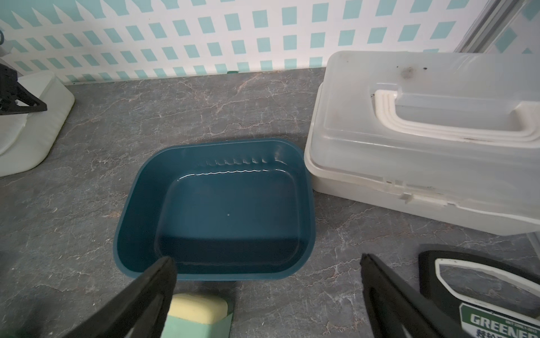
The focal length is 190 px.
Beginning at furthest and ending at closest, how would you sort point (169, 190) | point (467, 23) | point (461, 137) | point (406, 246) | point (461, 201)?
point (467, 23)
point (169, 190)
point (406, 246)
point (461, 201)
point (461, 137)

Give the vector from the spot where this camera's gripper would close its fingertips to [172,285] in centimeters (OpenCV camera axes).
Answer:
(-4.8, 0.7, 0.1)

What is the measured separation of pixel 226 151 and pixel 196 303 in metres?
0.177

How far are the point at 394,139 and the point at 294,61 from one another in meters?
0.355

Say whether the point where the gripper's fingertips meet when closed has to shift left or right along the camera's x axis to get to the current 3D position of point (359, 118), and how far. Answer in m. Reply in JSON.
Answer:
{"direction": "right", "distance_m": 0.094}

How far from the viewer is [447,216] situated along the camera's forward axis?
230 millimetres

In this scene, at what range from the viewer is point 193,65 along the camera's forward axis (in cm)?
49.5

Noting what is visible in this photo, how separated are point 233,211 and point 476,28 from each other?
546 mm

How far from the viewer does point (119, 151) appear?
15.35 inches

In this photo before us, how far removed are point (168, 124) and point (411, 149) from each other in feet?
1.383

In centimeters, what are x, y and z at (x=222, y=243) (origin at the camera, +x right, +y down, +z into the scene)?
(-6.3, 10.7, 27.2)

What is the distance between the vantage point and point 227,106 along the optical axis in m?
0.408

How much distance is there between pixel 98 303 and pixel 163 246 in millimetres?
105

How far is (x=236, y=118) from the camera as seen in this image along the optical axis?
1.275 feet

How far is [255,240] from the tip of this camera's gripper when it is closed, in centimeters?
18.1

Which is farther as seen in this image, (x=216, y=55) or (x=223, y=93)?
(x=216, y=55)

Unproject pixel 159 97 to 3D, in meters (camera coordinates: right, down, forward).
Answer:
(-0.258, -0.150, 0.457)

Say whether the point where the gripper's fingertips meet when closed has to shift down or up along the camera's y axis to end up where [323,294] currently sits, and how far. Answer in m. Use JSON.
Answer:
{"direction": "down", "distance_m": 0.098}

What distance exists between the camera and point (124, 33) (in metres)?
0.446

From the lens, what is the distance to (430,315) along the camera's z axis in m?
0.060

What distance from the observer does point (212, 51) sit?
18.14 inches

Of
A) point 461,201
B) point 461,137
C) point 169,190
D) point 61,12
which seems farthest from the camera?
point 61,12

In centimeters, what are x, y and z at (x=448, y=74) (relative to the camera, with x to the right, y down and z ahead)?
(19.6, -8.9, 20.2)

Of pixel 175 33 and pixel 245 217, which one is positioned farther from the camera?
pixel 175 33

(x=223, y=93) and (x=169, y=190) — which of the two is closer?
(x=169, y=190)

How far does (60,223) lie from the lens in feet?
1.074

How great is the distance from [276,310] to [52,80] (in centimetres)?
63.7
